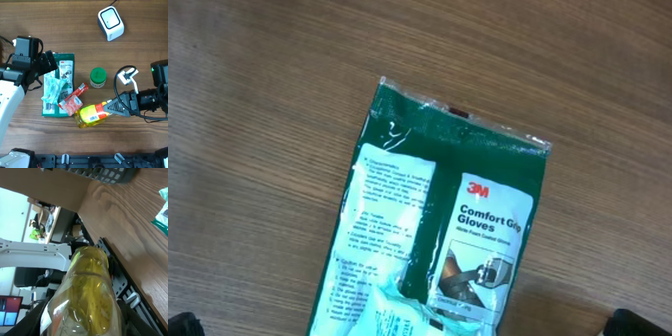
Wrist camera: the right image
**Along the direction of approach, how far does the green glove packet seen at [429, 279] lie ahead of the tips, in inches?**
5.3

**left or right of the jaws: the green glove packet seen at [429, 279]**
right

